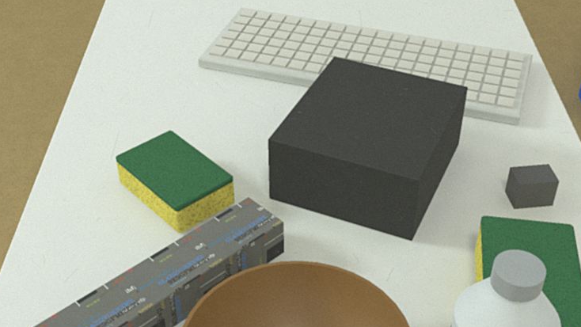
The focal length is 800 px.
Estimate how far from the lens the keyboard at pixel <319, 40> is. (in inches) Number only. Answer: 36.5
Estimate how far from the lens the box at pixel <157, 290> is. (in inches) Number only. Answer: 23.5
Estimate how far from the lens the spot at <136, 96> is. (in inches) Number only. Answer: 34.1
